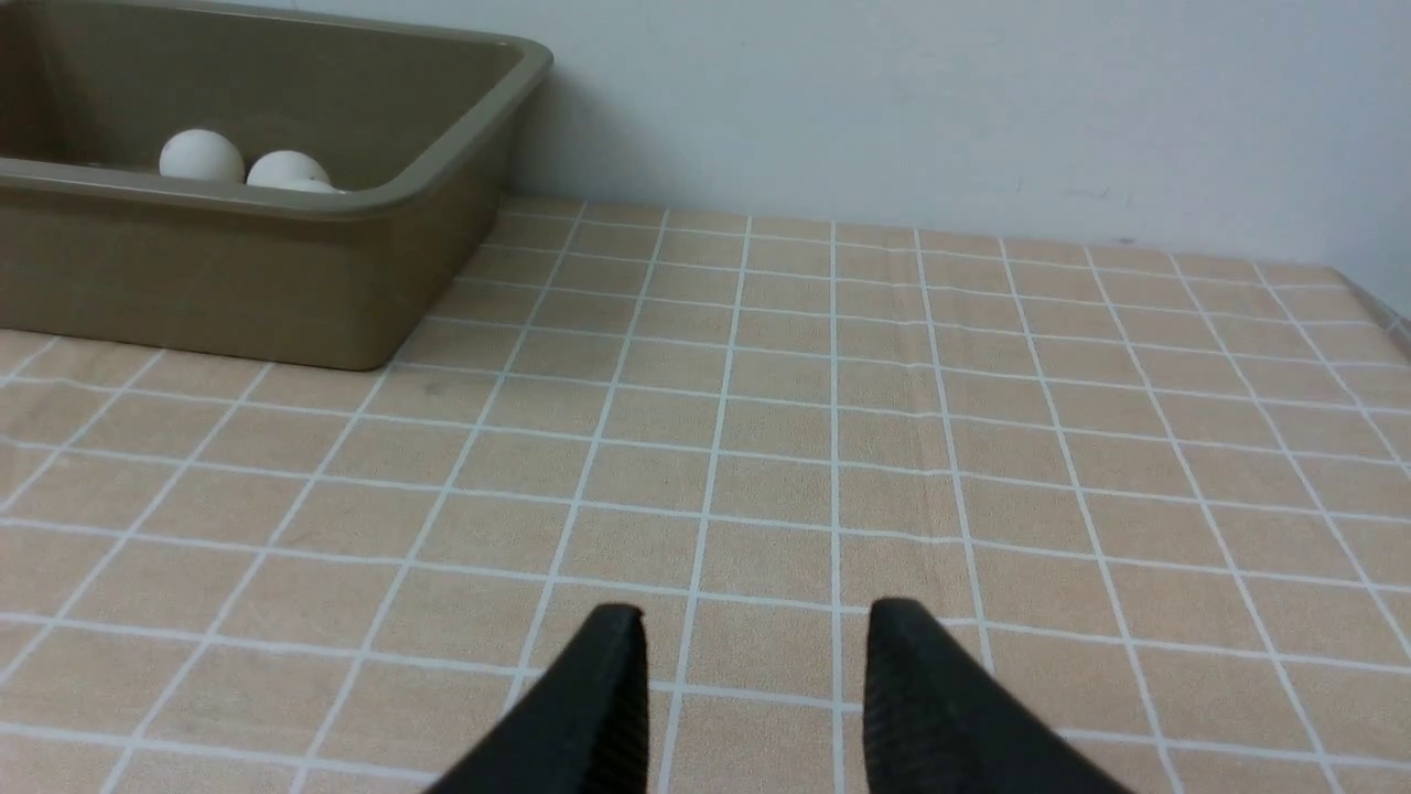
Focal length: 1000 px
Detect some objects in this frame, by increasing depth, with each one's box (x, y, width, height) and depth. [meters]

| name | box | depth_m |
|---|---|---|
| white round object | [246, 150, 84, 37] | 0.502 |
| white round object | [159, 129, 86, 54] | 0.517 |
| brown plastic bin | [0, 0, 551, 369] | 0.541 |

